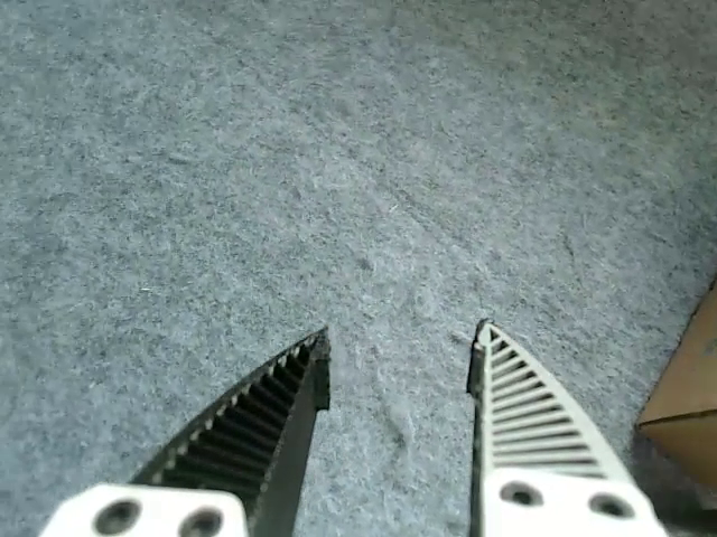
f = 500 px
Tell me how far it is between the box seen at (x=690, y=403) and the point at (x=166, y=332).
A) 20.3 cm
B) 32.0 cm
A
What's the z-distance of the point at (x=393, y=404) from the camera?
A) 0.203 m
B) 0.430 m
A
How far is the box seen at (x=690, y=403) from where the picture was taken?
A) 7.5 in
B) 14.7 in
A
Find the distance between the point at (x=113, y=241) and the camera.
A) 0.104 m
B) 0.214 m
B
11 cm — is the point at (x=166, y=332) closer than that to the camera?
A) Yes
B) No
B
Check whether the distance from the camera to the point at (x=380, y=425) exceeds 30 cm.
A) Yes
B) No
B
